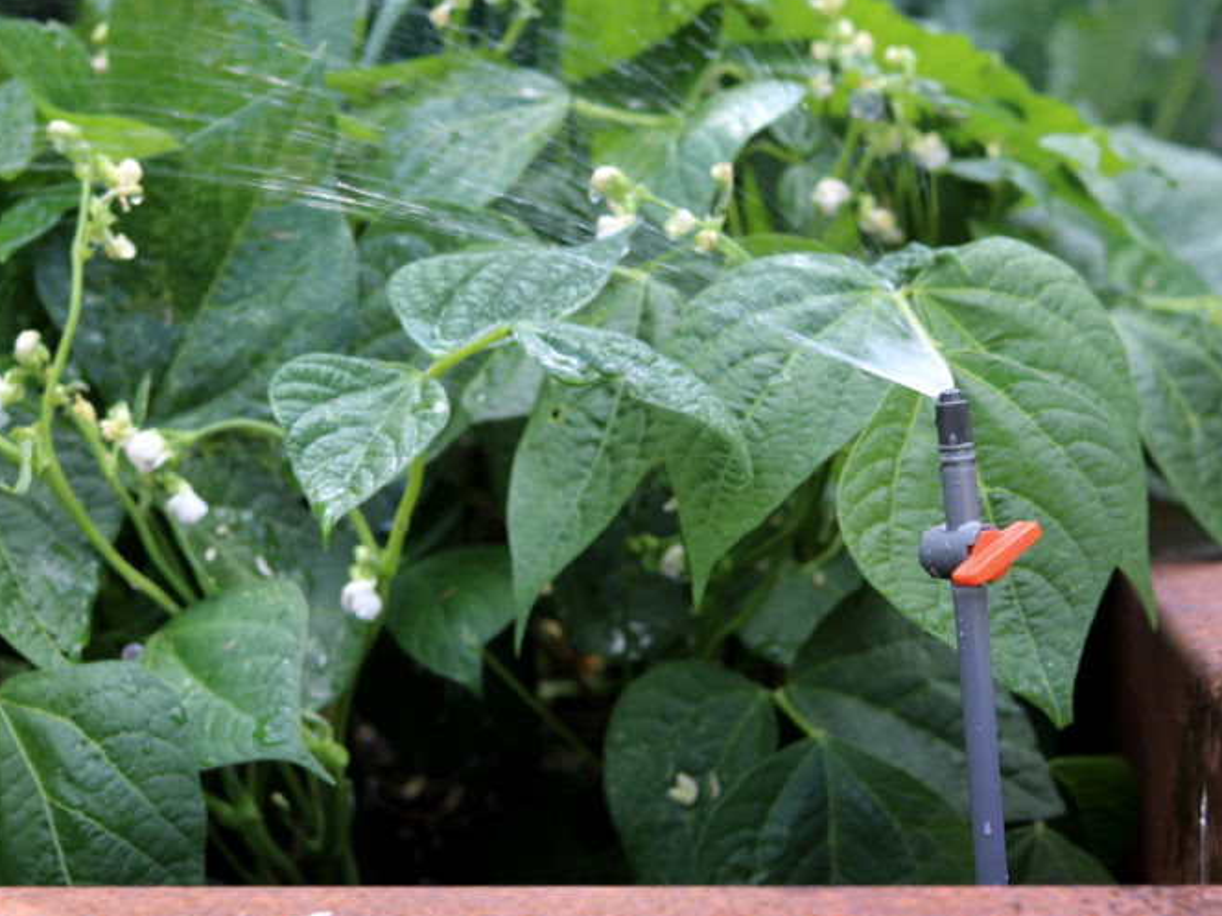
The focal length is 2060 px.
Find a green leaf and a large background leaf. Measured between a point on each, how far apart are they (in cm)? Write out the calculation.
Green leaf: at (1022, 463), depth ≈ 56.4 cm
Large background leaf: at (74, 784), depth ≈ 57.6 cm
Gap across the image ≈ 27.7 cm
Depth gap = 57.6 − 56.4 = 1.2 cm
Straight-line distance = √(gap across the image² + depth gap²) = √(27.7² + 1.2²) = 27.7 cm
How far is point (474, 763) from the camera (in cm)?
79.7
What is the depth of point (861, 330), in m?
0.579
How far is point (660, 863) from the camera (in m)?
0.668
